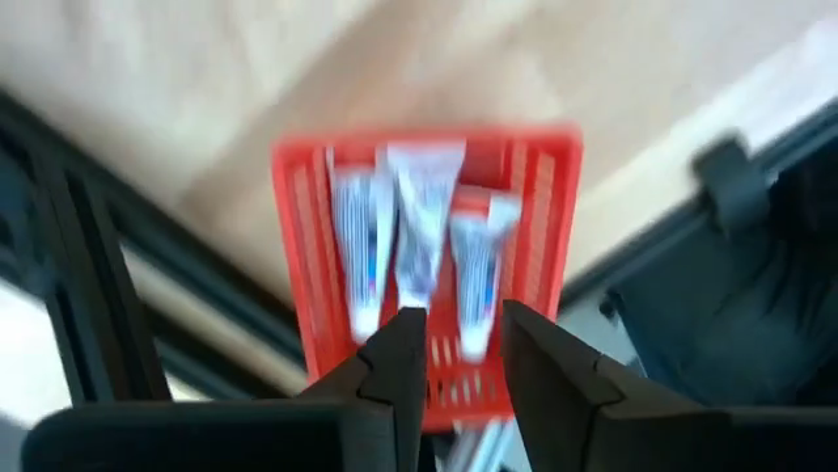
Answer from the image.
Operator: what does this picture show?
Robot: a blurry view past a dark gripper at a red plastic basket holding three whitish tubes.
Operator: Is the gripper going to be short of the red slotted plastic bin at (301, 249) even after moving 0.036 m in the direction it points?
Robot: Yes
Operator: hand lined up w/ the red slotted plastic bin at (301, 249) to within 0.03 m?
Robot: No
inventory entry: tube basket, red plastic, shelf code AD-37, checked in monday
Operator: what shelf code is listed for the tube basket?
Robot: the shelf code listed is AD-37.
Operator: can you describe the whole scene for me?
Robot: a red slotted basket with a few pale tubes in it sits in the middle, with the black jaws of a gripper reaching in from the bottom. behind it is a light, wood-coloured surface, with dark bars or frames on both sides. the whole picture is pretty blurry.
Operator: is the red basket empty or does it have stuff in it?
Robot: it has a few tubes in it.
